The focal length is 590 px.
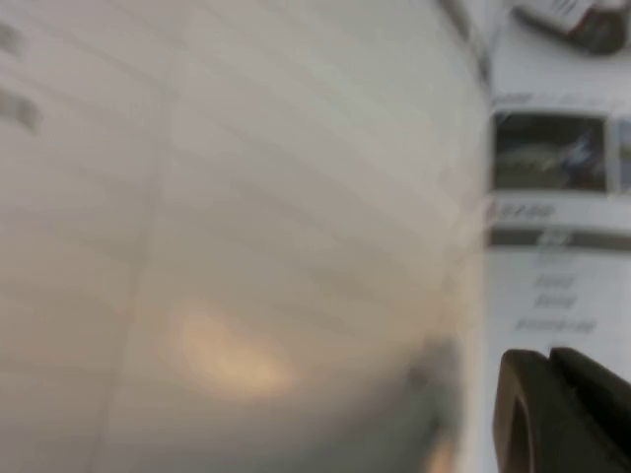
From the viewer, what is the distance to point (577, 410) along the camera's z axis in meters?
0.09

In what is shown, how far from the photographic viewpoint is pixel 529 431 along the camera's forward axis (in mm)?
84

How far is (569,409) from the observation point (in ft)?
0.28

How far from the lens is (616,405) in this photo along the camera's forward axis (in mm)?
88

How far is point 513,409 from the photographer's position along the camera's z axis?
10.1 centimetres

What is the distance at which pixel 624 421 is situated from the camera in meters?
0.09

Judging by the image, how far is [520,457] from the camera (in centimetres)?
9.7

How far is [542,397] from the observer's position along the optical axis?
9.0 centimetres

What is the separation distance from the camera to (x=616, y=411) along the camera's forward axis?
0.09 m
